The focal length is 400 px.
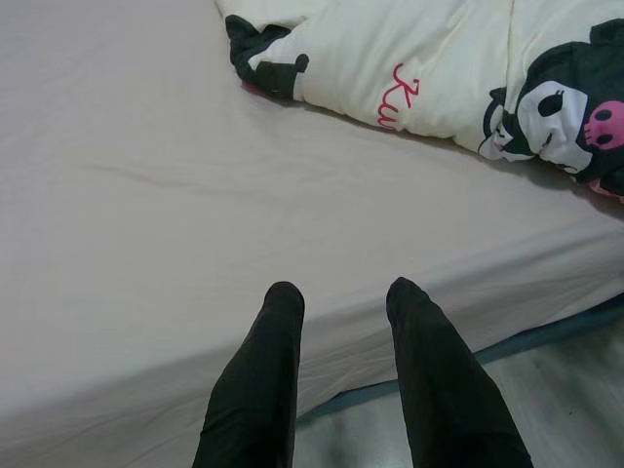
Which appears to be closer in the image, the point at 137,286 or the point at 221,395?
the point at 221,395

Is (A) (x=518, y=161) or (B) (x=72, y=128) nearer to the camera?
(A) (x=518, y=161)

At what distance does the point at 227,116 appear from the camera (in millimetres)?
468

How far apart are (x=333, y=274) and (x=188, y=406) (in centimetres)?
18.3

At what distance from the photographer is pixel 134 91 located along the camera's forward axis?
1.672 feet

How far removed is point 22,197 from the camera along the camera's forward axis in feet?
1.380

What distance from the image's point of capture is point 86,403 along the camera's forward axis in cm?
33.0

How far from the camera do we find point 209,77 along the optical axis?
509 mm

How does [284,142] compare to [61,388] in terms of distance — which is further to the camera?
[284,142]

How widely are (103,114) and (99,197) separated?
0.453ft

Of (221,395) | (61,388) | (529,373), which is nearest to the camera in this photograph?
(221,395)

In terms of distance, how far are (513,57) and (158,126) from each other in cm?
38.3

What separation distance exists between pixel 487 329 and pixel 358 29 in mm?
343

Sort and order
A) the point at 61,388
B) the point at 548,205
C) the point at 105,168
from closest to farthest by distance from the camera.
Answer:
the point at 61,388 → the point at 548,205 → the point at 105,168

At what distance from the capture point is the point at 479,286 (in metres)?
0.371

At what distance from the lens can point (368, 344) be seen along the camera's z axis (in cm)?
38.0

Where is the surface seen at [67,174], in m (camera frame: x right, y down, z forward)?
(-0.279, -0.066, 0.437)

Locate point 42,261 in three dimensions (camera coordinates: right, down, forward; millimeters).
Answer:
(-263, 26, 374)

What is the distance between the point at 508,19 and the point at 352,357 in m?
0.358

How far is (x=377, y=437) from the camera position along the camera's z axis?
2.214ft

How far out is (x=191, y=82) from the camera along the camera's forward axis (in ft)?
1.666

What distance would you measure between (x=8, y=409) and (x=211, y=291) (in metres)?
0.180

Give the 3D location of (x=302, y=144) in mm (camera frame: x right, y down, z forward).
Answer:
(-18, -97, 437)
